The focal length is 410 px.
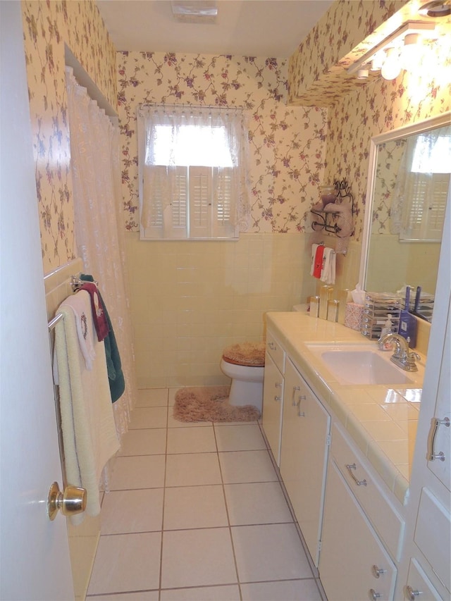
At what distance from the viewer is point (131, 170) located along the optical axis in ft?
10.3

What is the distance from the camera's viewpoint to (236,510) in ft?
7.08

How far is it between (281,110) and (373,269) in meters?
1.58

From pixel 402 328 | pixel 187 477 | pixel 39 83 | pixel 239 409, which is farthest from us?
pixel 239 409

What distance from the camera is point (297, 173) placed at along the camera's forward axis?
3.27 metres

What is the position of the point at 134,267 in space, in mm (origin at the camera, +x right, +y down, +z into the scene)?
(-738, -268, 3289)

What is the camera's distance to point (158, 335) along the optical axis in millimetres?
3430

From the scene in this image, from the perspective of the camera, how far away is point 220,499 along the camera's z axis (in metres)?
2.23

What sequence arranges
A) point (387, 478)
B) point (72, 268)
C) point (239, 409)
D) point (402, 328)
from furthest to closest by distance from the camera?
point (239, 409), point (402, 328), point (72, 268), point (387, 478)

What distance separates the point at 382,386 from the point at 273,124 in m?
2.34

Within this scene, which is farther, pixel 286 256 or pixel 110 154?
pixel 286 256

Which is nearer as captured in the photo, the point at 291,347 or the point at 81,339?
the point at 81,339

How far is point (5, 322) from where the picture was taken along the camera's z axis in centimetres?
59

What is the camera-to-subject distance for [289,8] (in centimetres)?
226

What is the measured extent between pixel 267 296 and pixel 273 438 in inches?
53.2

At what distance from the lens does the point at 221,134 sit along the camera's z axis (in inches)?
123

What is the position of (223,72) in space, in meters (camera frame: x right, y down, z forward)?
(-0.01, -1.71, 3.05)

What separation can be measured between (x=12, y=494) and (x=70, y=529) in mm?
1083

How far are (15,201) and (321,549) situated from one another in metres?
1.65

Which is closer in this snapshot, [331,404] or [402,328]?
[331,404]

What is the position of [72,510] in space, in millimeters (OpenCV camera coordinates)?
(-309, 423, 819)

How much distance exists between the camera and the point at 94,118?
221cm

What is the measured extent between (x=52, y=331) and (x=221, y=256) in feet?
7.01
